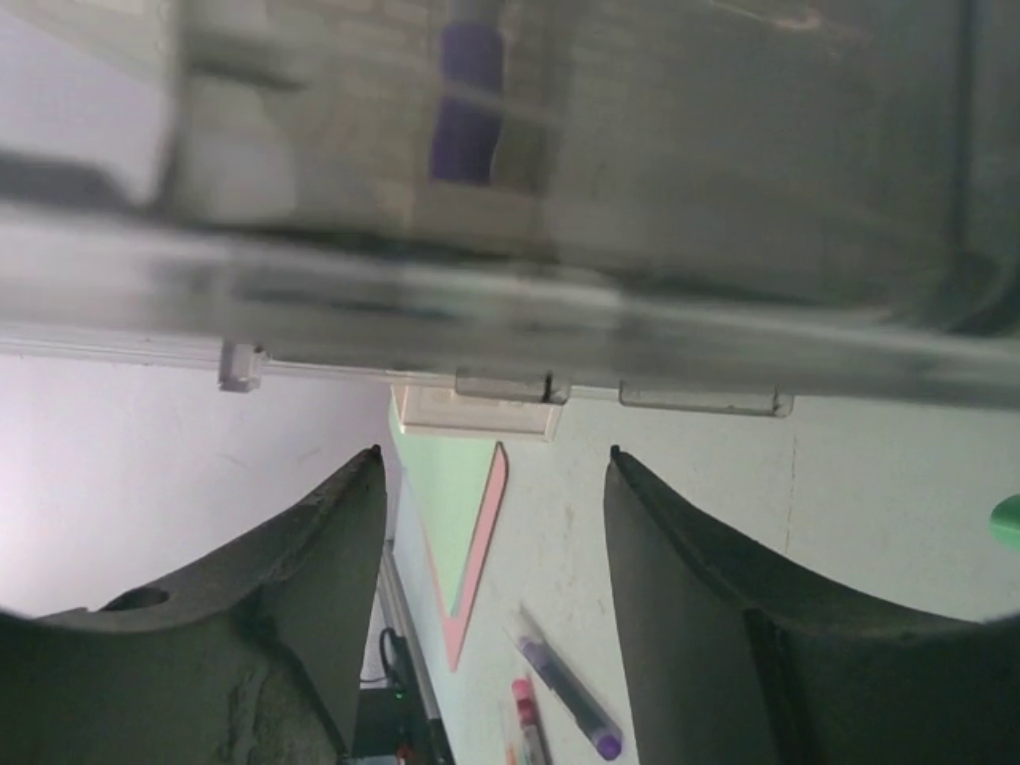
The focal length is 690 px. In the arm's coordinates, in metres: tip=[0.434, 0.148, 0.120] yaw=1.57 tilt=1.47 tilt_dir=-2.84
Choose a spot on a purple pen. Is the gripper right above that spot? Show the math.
Purple pen: pixel (596, 725)
Going straight down, the gripper lands at: (882, 491)
Offset right in the picture: about -0.178 m
Offset up in the picture: about -0.074 m
Picture right, in the arm's axes = (cos(yaw), sin(yaw)) = (cos(1.57), sin(1.57)) = (0.001, 1.000)
Picture up, in the arm's axes = (-sin(yaw), cos(yaw)) = (-1.000, 0.001)
Move = offset right * picture right + offset up * picture up = -0.178 * (0.001, 1.000) + (-0.074) * (-1.000, 0.001) = (0.074, -0.178) m
Goal = tip + move = (0.434, 0.148) + (0.074, -0.178) = (0.508, -0.030) m
Length of the move = sqrt(0.074^2 + (-0.178)^2) = 0.193 m
Lined up (within 0.02 m)? 0.193 >= 0.02, so no
